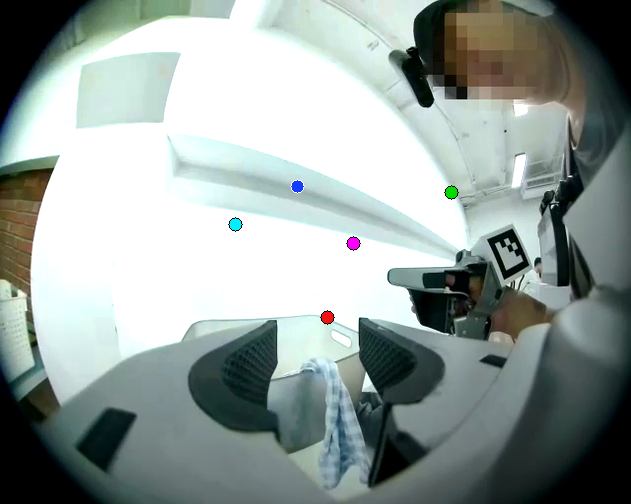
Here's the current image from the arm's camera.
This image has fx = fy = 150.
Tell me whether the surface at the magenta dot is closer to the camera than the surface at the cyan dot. no
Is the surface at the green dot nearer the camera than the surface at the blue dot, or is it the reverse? the surface at the blue dot
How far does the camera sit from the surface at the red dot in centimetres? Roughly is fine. 62 cm
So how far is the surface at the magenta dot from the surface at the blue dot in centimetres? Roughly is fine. 39 cm
